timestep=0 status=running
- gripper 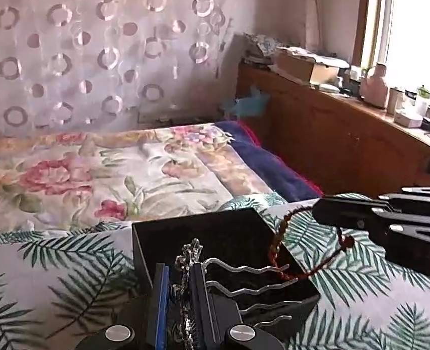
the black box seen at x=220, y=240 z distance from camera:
1.0 feet
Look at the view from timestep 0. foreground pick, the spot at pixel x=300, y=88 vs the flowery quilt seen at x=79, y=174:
the flowery quilt seen at x=79, y=174
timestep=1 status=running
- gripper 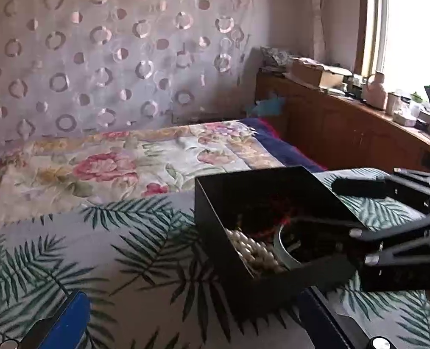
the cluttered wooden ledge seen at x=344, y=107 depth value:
4.8 feet
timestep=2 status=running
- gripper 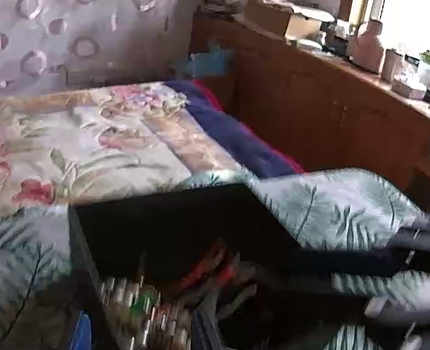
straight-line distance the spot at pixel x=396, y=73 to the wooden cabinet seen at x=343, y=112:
1.0 feet
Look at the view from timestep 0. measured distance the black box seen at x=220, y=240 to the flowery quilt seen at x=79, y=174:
2.8 feet
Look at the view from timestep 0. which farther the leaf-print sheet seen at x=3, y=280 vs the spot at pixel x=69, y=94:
the spot at pixel x=69, y=94
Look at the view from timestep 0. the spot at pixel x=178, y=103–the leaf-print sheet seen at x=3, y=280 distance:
6.6 feet
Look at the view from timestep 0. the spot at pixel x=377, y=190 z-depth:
4.5 feet
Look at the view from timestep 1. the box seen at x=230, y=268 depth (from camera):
0.6 feet
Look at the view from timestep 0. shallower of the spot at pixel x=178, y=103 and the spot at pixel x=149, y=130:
the spot at pixel x=149, y=130
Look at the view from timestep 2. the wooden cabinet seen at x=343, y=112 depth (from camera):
4.9 feet
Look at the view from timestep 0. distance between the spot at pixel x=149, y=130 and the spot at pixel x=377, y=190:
3.7 feet
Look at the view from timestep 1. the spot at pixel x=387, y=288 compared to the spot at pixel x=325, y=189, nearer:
the spot at pixel x=387, y=288
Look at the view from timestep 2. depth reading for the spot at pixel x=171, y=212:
0.8 feet
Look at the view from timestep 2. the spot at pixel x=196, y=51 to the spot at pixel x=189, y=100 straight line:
3.1 feet
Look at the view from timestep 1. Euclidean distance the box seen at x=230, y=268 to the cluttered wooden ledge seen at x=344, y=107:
5.2 feet
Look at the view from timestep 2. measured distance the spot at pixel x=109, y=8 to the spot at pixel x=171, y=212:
6.3 feet
